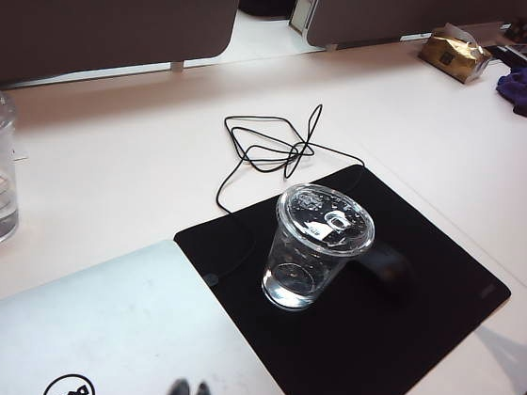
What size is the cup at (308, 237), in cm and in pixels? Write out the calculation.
Real size ≈ 13.1 cm
Edge pixels: (261, 283), (349, 198)
Size in the image = √((349 − 261)² + (283 − 198)²) = 122 px
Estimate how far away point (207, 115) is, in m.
0.704
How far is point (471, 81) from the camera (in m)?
1.043
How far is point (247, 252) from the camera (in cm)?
51.4
